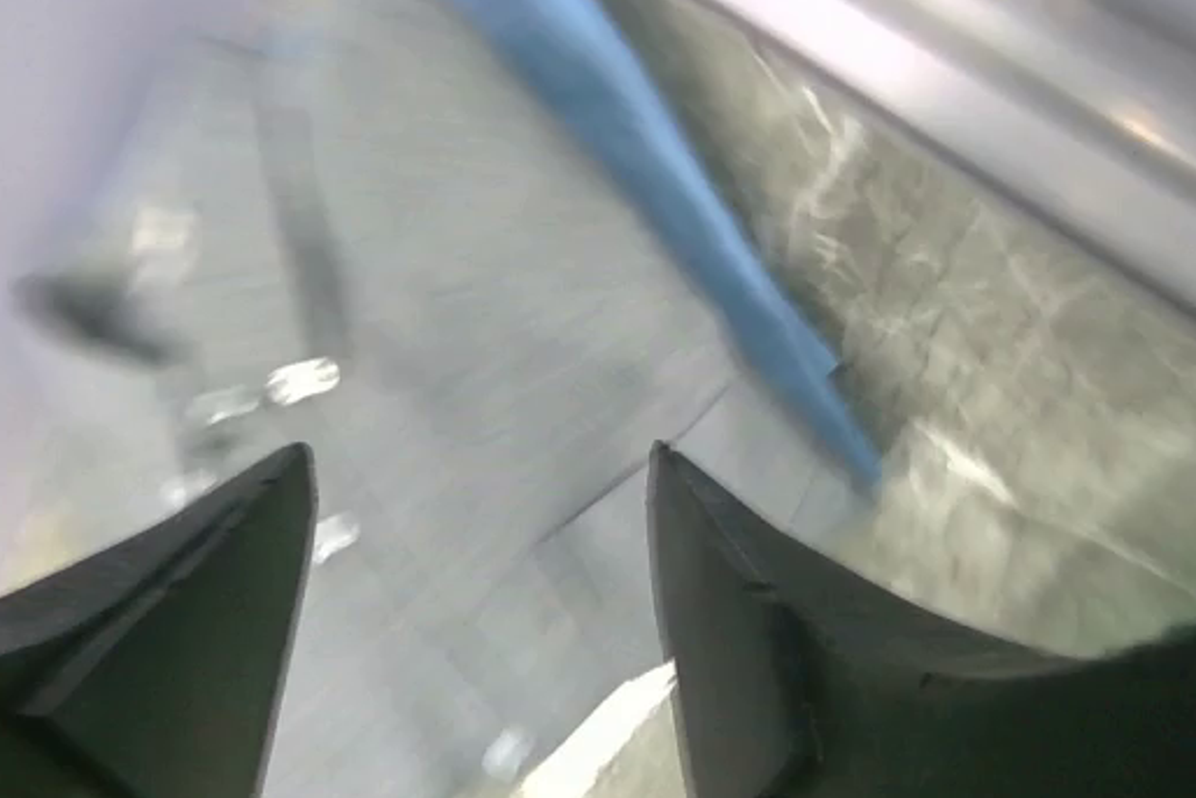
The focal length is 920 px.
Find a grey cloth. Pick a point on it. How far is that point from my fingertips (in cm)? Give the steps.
Where the fingertips would meet: pixel (476, 475), depth ~ 14.9 cm
Grey cloth: pixel (529, 336), depth ~ 24.6 cm
Forward = object depth - fingertip depth = 24.6 - 14.9 = 9.7 cm
Right of the fingertips ~ 1.1 cm
Down from the fingertips ~ -2.5 cm
Distance = sqrt(forward**2 + right**2 + down**2) = sqrt(9.7**2 + 1.1**2 + (-2.5)**2) = 10.1 cm
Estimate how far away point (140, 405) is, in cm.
30.9
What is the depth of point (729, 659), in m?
0.10
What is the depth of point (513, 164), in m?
0.24
